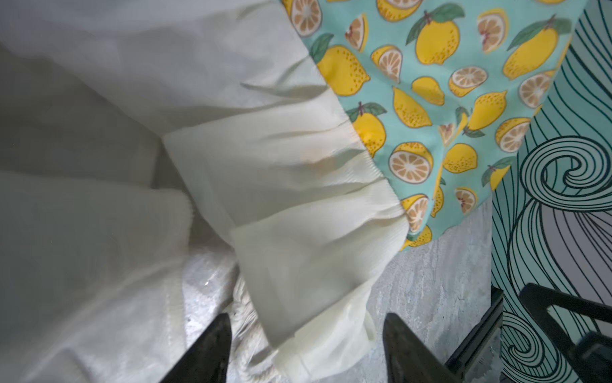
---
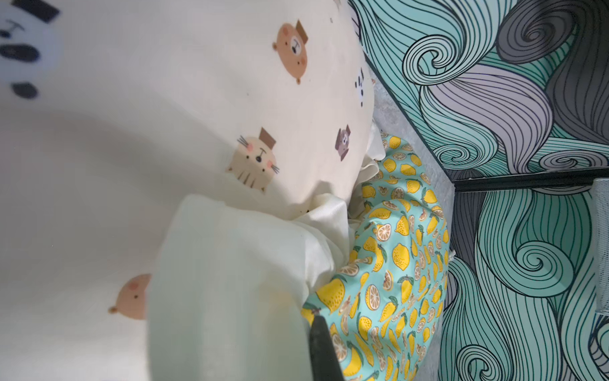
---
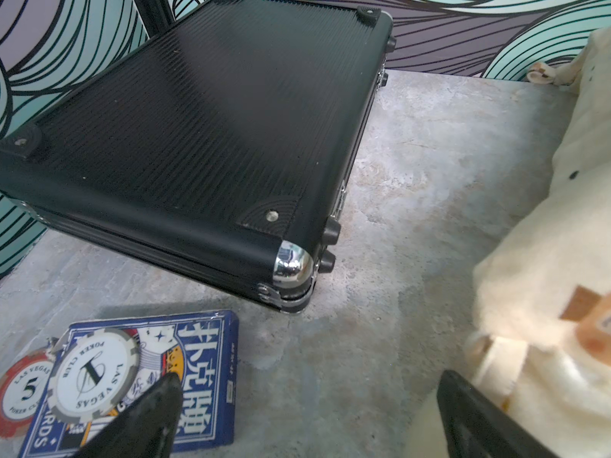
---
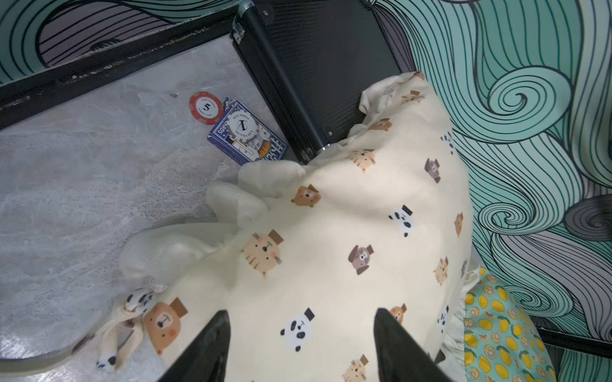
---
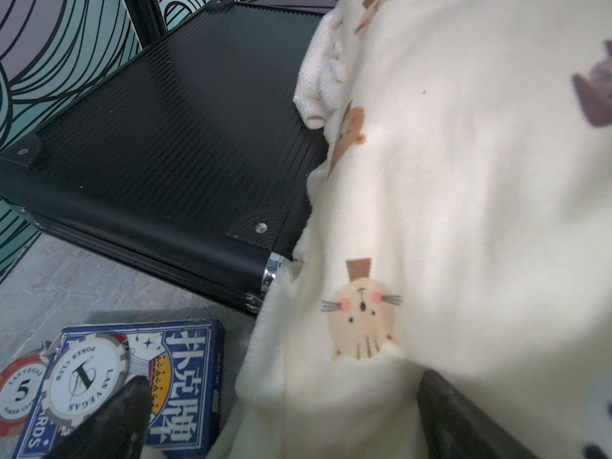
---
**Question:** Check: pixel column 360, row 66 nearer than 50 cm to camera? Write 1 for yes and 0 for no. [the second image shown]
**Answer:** 1

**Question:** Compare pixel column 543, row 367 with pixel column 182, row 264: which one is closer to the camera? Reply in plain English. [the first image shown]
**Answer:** That would be pixel column 182, row 264.

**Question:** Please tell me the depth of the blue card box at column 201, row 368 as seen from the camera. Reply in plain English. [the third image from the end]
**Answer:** Close to 13.2 cm.

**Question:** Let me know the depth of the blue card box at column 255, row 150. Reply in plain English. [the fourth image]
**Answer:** That's 27.5 cm.

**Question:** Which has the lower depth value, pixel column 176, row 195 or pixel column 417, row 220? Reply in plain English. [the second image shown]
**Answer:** Pixel column 176, row 195, it seems.

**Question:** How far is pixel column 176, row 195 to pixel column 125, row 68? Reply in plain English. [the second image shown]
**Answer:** 5.0 cm or so.

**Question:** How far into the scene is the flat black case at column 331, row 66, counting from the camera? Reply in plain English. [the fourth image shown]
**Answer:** I'd say 31.8 cm.

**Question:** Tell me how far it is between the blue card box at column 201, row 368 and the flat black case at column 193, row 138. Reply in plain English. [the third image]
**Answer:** ~12.5 cm

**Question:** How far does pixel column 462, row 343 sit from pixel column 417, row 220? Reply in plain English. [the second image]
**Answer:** Around 60.4 cm, point to point.

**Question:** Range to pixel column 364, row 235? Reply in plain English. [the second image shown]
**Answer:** It's 21.3 cm away.

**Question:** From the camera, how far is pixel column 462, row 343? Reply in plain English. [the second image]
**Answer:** About 62.5 cm.

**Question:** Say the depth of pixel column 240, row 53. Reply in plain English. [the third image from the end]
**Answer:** About 22.0 cm from the camera.

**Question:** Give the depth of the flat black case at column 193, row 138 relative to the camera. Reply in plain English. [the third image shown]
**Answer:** 16.4 cm or so.

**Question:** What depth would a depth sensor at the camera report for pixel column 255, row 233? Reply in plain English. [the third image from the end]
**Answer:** About 12.6 cm.

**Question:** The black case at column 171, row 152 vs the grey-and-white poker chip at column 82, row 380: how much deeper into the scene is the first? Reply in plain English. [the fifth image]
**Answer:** About 3.6 cm.

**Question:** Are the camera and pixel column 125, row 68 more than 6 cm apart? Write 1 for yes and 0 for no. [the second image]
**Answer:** 1

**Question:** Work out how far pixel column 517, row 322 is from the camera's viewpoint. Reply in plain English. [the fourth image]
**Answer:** It's about 40.3 cm away.

